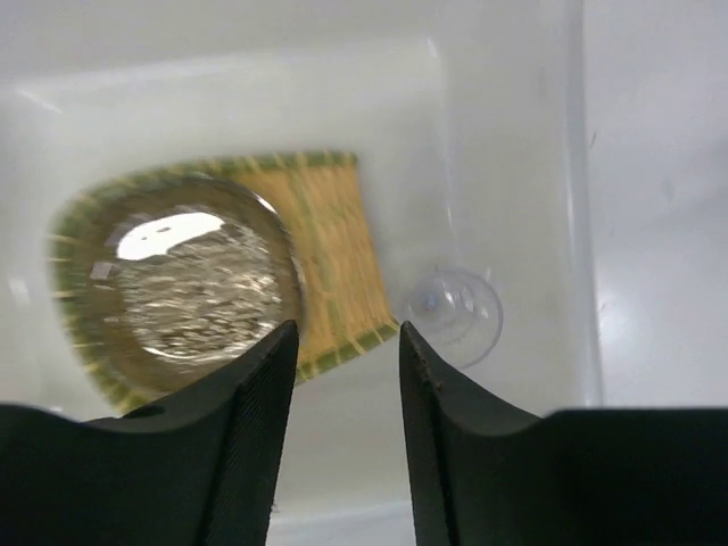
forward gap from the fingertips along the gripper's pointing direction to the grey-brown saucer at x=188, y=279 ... 4.4 in.
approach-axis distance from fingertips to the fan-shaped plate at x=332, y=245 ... 5.2 in.
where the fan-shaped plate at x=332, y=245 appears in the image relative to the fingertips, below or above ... Above.
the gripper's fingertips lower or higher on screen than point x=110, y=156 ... Lower.
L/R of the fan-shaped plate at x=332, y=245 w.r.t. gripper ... Left.
